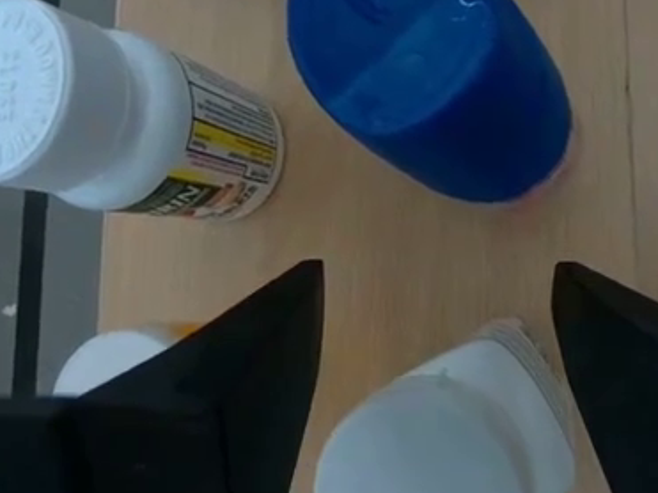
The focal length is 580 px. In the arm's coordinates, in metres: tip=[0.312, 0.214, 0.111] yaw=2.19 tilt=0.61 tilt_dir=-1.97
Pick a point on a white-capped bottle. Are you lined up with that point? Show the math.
White-capped bottle: pixel (438, 438)
Where the gripper would land if it went straight down: (515, 288)
Gap right in the picture ≈ -0.001 m
Gap up in the picture ≈ -0.026 m
Picture right, in the arm's axes = (cos(yaw), sin(yaw)) = (cos(2.19), sin(2.19)) = (-0.580, 0.814)
Picture up, in the arm's axes = (-sin(yaw), cos(yaw)) = (-0.814, -0.580)
Move = gap right × picture right + gap up × picture up = -0.001 × (-0.580, 0.814) + (-0.026) × (-0.814, -0.580) = (0.022, 0.014) m
New position = tip + move = (0.312, 0.214) + (0.022, 0.014) = (0.334, 0.228) m
Distance to move = √(0.022² + 0.014²) = 0.026 m
Lined up (within 0.02 m)? 0.026 ≥ 0.02, so no
